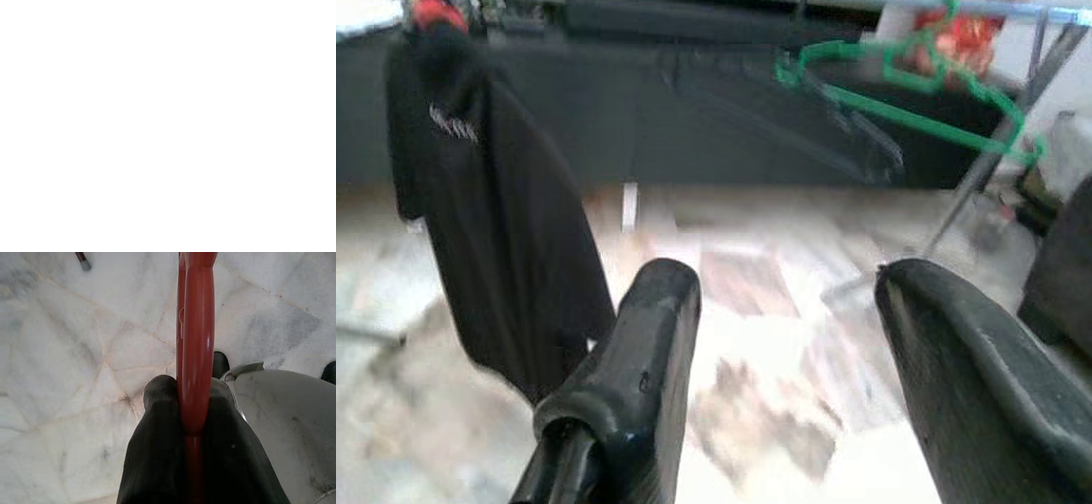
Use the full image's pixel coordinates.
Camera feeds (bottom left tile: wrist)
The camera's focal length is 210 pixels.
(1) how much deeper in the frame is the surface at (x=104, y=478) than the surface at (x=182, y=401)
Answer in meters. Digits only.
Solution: 0.685
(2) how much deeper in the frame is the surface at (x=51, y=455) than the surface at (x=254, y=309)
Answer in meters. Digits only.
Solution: 0.180
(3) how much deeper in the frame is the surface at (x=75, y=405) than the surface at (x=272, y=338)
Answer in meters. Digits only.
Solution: 0.117
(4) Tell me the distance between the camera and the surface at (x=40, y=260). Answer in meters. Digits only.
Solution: 0.643
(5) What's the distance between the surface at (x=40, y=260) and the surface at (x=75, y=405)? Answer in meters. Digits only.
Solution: 0.455
